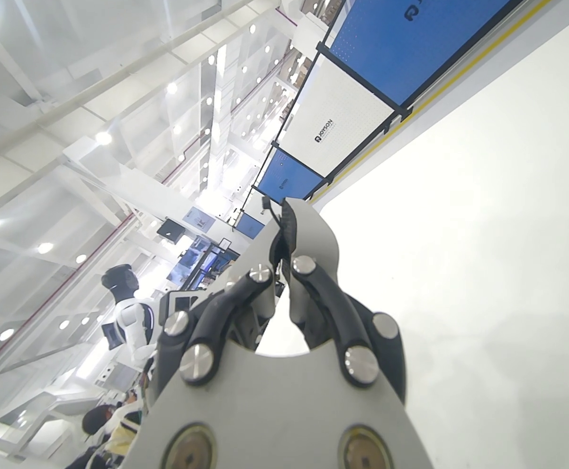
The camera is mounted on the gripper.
<question>Pixel <259, 411> — depth?</question>
<answer>Approx. 0.06 meters</answer>
<question>is pixel <407, 255> more distant from the lens than the table seen at <477, 214>
(Y/N)</question>
<answer>Y</answer>
<question>Range to pixel <192, 218>?</question>
<answer>Approx. 5.27 meters</answer>
